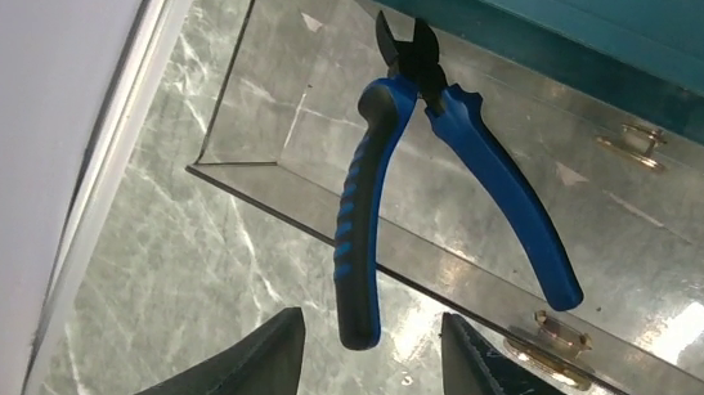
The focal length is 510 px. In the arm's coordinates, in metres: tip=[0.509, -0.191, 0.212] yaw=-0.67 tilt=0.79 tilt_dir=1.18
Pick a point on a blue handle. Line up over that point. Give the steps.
Blue handle: pixel (461, 128)
Spot straight below the gripper: (464, 254)
Offset right in the image ~ 0.011 m
Offset up in the image ~ 0.068 m
Image right, in the arm's axes = (cos(yaw), sin(yaw)) = (cos(-0.67), sin(-0.67)) = (0.784, -0.621)
Image up, in the arm's axes = (-sin(yaw), cos(yaw)) = (0.621, 0.784)
Move = offset right * image right + offset up * image up = 0.011 * (0.784, -0.621) + 0.068 * (0.621, 0.784) = (0.051, 0.046) m
New position = tip + move = (0.509, -0.191) + (0.051, 0.046) = (0.560, -0.145) m
Distance to move = sqrt(0.051**2 + 0.046**2) = 0.069 m
Lined up before the move (within 0.02 m)? 0.069 >= 0.02, so no
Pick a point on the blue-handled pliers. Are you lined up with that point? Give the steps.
Blue-handled pliers: pixel (389, 98)
Spot straight below the gripper: (464, 254)
Offset right in the image ~ -0.012 m
Offset up in the image ~ 0.076 m
Image right, in the arm's axes = (cos(yaw), sin(yaw)) = (cos(-0.67), sin(-0.67)) = (0.784, -0.621)
Image up, in the arm's axes = (-sin(yaw), cos(yaw)) = (0.621, 0.784)
Move = offset right * image right + offset up * image up = -0.012 * (0.784, -0.621) + 0.076 * (0.621, 0.784) = (0.038, 0.067) m
New position = tip + move = (0.509, -0.191) + (0.038, 0.067) = (0.547, -0.124) m
Distance to move = sqrt(0.038**2 + 0.067**2) = 0.077 m
Lined up (within 0.02 m)? 0.077 >= 0.02, so no
